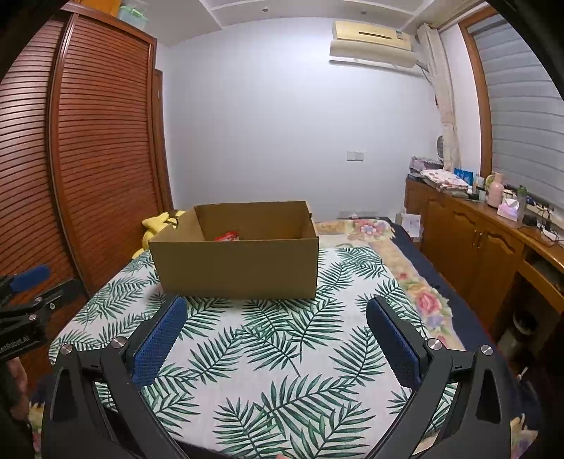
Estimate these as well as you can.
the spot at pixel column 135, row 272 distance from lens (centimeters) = 47.9
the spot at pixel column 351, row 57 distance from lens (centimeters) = 152.6
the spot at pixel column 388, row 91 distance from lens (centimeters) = 163.1
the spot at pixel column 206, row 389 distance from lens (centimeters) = 21.4
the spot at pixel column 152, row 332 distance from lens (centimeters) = 6.9
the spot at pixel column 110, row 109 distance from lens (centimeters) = 69.2
